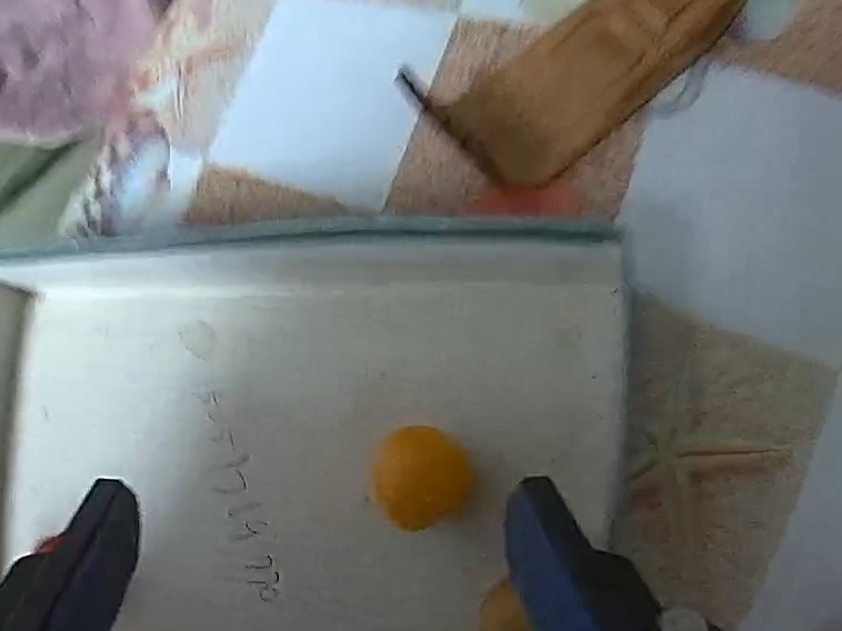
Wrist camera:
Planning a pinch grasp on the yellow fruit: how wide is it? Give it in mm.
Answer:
23
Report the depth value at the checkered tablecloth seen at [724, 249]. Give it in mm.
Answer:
137
